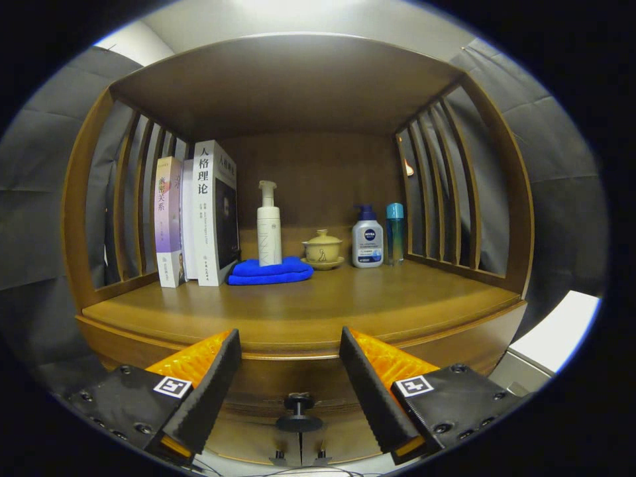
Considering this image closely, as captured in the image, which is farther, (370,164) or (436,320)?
(370,164)

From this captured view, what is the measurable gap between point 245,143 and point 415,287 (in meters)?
0.501

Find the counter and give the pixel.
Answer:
(329, 311)

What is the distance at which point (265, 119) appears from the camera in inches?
15.46

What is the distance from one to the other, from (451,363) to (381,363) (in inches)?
5.21

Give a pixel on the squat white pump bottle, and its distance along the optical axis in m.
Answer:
[368,240], 0.412 m

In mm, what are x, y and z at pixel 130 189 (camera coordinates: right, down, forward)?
(-299, -97, 246)

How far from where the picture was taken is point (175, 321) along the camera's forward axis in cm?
16.3

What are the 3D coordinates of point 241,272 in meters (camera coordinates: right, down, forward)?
(-0.115, 0.059, 0.310)

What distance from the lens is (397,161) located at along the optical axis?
50.2 cm

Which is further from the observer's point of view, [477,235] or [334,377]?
[477,235]

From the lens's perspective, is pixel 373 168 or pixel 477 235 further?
pixel 373 168

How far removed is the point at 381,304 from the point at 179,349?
0.687ft

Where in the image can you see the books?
(197, 212)

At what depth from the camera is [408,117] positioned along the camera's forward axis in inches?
15.14

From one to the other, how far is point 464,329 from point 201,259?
0.346m

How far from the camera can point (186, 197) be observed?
0.293m

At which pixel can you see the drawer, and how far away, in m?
[289,397], 0.135 m

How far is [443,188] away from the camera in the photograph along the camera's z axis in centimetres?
35.4

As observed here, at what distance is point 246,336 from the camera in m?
0.156

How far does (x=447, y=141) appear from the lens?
303 mm

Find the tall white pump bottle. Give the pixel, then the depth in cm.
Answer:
(268, 225), 37.2 cm

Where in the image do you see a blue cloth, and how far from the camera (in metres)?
(269, 271), 0.322 metres
